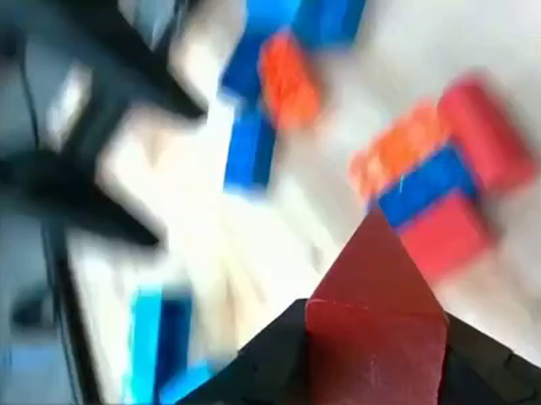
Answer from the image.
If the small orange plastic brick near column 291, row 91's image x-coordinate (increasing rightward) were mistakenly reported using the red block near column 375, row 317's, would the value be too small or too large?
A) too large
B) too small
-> A
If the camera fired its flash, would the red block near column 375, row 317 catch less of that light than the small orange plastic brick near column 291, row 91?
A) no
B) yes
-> A
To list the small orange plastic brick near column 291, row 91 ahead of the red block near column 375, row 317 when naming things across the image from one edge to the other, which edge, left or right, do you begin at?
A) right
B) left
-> B
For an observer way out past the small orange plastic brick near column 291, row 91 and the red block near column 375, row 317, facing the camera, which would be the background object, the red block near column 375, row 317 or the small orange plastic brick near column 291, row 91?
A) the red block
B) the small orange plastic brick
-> A
